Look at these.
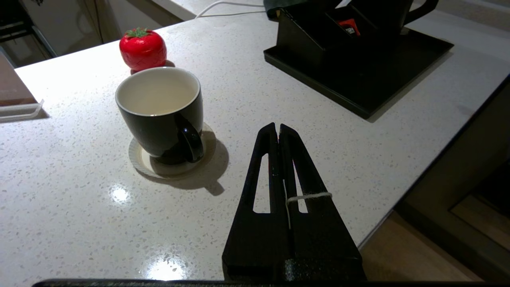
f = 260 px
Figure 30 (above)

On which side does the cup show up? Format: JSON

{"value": "left"}

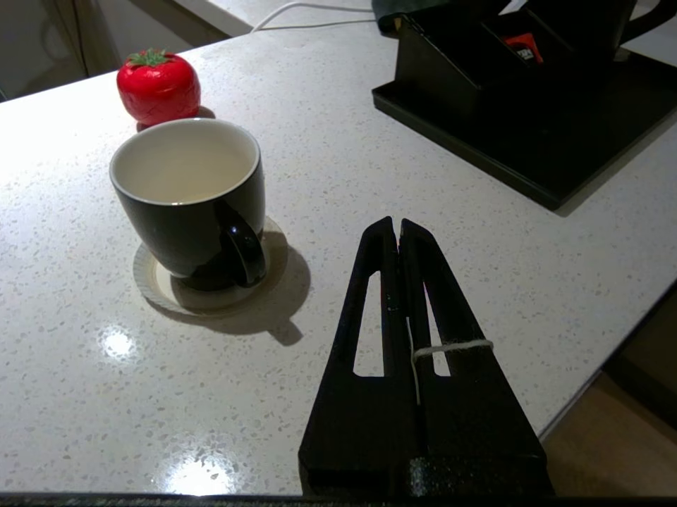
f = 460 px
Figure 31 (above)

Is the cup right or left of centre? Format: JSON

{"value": "left"}

